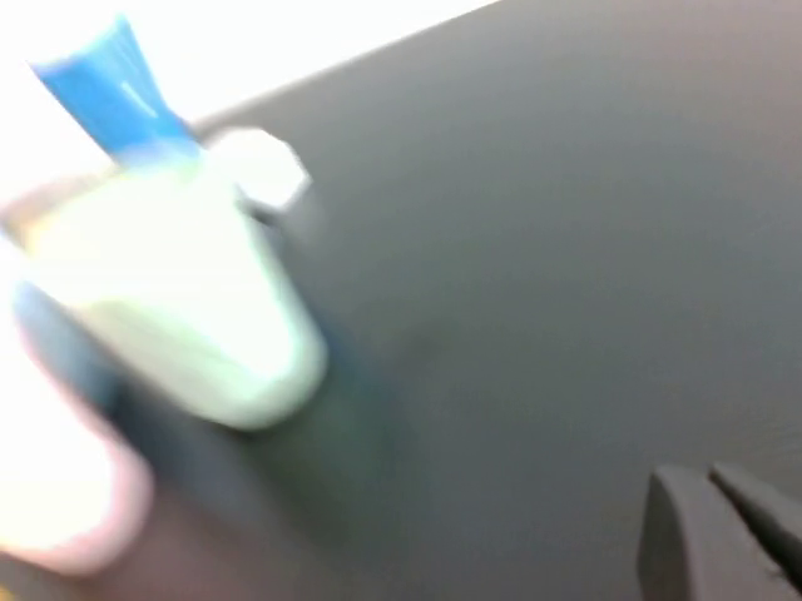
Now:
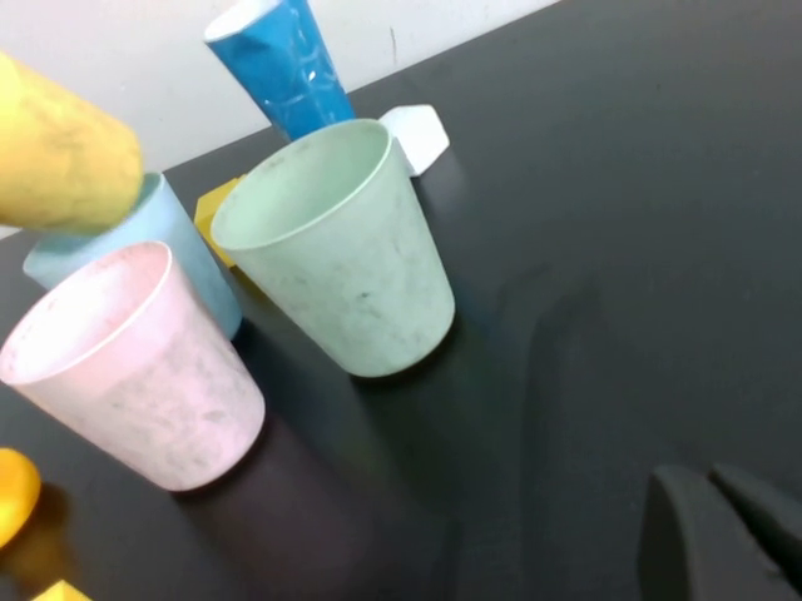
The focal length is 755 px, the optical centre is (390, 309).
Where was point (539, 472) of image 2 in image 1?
[409, 514]
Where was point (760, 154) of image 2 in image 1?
[604, 183]
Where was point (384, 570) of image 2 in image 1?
out of view
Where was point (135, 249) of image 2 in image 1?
out of view
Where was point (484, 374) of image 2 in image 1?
[356, 417]
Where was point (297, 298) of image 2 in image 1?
[156, 355]
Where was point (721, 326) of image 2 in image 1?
[573, 352]
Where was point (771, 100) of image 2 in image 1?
[614, 130]
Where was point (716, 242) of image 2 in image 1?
[567, 270]
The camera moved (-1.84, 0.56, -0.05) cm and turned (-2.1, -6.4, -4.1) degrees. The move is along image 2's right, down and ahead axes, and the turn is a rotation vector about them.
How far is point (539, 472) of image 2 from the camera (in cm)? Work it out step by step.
In image 1: (409, 514)
Lens distortion: small
With the camera's turn undone = (409, 514) rotated by (2.1, 6.4, 4.1) degrees = (480, 490)
Shift in x = 480 - 539 = -59 px
Pixels from centre = 480 - 390 = 90 px
Depth = (focal length · move right - pixels from centre · move ahead) / shift = (755 · (-1.84) - 90 · (-0.05)) / (-59) = (-1389.2 - (-4.5)) / (-59) = -1384.7 / (-59) = 23.5 cm
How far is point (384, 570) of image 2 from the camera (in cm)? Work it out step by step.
In image 1: out of view, so can't triangulate
Depth by eye ≈ 23.9 cm
